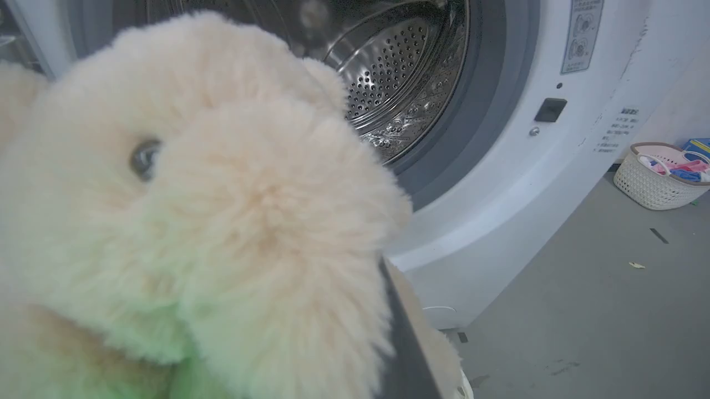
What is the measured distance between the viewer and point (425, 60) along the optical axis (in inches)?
23.98

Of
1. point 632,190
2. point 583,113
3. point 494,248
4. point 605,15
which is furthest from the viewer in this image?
point 632,190

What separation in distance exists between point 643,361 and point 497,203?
0.648 m

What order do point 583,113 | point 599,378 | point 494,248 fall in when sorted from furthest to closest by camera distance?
point 599,378 → point 494,248 → point 583,113

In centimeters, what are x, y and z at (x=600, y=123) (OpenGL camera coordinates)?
(23.7, 8.4, -25.4)

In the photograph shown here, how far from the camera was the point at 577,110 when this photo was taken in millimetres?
261

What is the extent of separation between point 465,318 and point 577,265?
18.33 inches

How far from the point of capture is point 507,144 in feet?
0.936

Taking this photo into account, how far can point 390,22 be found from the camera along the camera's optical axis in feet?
1.870

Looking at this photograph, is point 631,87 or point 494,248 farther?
point 494,248

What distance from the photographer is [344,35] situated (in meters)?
0.567

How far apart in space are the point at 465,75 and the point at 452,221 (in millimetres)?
172

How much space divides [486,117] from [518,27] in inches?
3.01

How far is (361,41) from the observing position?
0.585 meters

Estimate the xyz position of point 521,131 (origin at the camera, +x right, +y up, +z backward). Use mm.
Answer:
(171, 81, -275)

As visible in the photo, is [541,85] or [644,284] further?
[644,284]

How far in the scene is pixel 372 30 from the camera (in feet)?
1.887

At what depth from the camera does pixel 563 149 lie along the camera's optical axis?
11.16 inches

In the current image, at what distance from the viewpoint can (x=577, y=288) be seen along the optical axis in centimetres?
70.4

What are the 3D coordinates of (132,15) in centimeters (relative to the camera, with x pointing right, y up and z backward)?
(-15.7, 13.9, -18.6)

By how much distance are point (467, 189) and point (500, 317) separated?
0.474m

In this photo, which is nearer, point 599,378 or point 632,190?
point 599,378

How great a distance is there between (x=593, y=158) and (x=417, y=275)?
0.249 m
